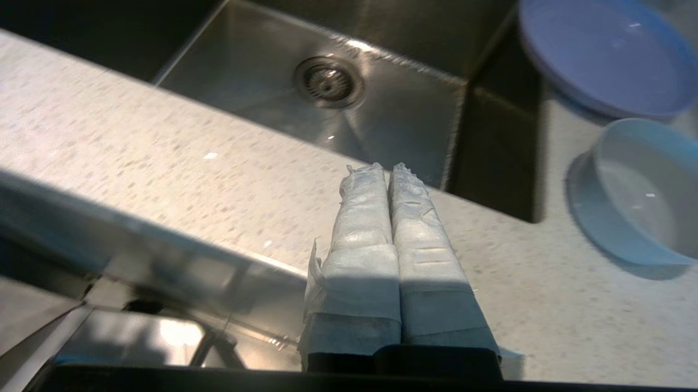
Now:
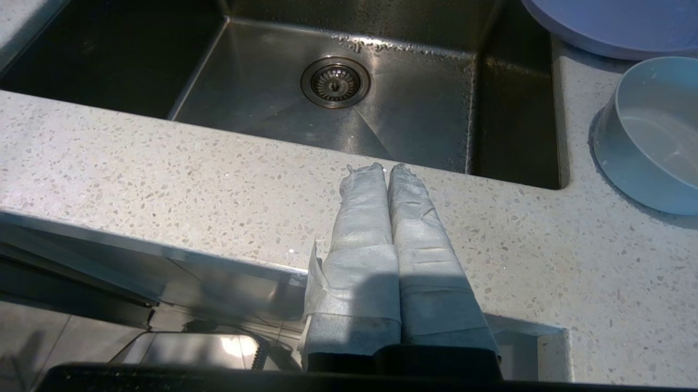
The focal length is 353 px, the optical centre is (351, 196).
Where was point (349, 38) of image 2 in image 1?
[347, 42]
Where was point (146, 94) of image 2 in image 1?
[131, 56]
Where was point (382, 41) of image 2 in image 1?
[379, 51]
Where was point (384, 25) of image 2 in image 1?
[384, 36]
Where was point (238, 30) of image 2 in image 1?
[237, 11]
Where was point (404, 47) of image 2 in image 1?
[400, 61]
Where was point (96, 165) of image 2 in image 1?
[74, 121]
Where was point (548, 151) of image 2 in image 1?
[526, 186]
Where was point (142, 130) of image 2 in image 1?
[130, 94]
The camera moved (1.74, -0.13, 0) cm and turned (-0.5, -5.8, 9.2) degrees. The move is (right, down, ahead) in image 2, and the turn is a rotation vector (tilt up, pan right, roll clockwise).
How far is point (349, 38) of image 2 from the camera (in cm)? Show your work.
Same point in image 1: (347, 42)
Lens distortion: small
Without the rotation = (347, 42) rotated by (0.5, 5.8, -9.2) degrees = (358, 38)
Shift in x = 358 - 349 = 9 px, too small to triangulate
Depth by eye ≈ 64.9 cm
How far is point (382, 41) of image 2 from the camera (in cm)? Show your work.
Same point in image 1: (379, 51)
Lens distortion: small
Without the rotation = (379, 51) rotated by (0.5, 5.8, -9.2) degrees = (391, 40)
Shift in x = 391 - 382 = 9 px, too small to triangulate
Depth by eye ≈ 64.4 cm
